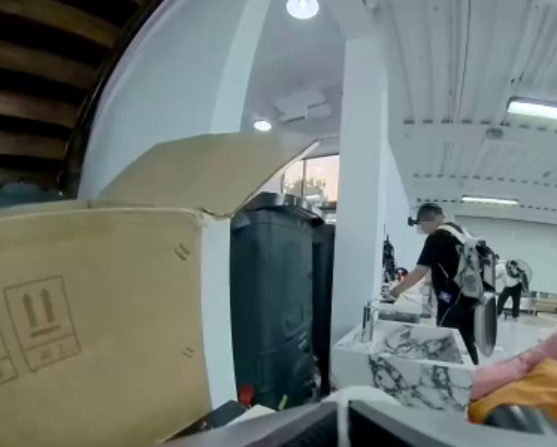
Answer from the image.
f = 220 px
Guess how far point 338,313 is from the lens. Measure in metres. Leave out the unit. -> 1.136
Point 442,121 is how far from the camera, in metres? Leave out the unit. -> 2.264
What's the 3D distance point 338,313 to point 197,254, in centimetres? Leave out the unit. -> 107.4
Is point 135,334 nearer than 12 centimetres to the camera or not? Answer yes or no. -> no
